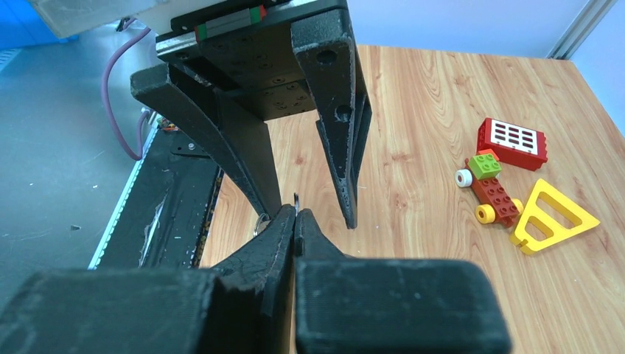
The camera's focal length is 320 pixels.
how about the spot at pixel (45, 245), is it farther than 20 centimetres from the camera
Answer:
yep
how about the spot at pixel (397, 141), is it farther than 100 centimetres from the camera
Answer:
nope
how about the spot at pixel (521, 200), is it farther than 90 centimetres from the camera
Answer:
nope
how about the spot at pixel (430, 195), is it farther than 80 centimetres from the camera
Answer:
nope
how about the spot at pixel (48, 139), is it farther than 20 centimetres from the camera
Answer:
yep
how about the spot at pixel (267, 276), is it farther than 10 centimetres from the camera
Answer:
nope
